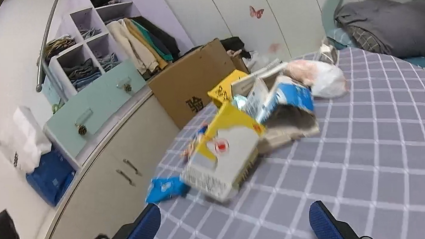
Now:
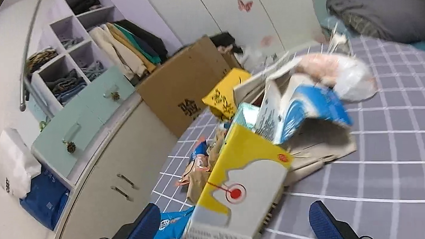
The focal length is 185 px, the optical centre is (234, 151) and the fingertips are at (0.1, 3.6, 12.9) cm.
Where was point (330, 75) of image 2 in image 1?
[310, 78]
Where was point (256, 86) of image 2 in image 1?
[250, 83]
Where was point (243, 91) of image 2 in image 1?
[239, 86]
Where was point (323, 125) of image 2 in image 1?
[295, 112]
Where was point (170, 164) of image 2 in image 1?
[175, 144]
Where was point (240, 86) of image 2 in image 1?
[236, 82]
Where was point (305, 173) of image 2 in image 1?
[276, 144]
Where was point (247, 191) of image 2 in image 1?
[229, 146]
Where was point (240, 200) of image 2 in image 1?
[224, 152]
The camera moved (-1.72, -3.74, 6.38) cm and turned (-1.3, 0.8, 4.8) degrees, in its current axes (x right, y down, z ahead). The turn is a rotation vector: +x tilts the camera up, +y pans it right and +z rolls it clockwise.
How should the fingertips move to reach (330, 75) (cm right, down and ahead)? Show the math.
Match in image 1: (310, 78)
Lens distortion: too large to triangulate
Depth by eye ≈ 20.9 cm
Right of the camera ≈ 12.8 cm
Down from the camera ≈ -10.2 cm
From the fingertips = (right, down, depth) - fingertips = (12.8, -10.2, 20.9) - (0.1, 3.6, 12.9) = (12.7, -13.8, 8.0) cm
Would the fingertips close on that exact spot? no
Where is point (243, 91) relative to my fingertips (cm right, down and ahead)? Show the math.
Match in image 1: (239, 86)
Lens distortion: too large to triangulate
Depth by eye ≈ 22.8 cm
Right of the camera ≈ 1.2 cm
Down from the camera ≈ -7.7 cm
From the fingertips = (right, down, depth) - fingertips = (1.2, -7.7, 22.8) - (0.1, 3.6, 12.9) = (1.1, -11.3, 9.9) cm
Would the fingertips close on that exact spot? no
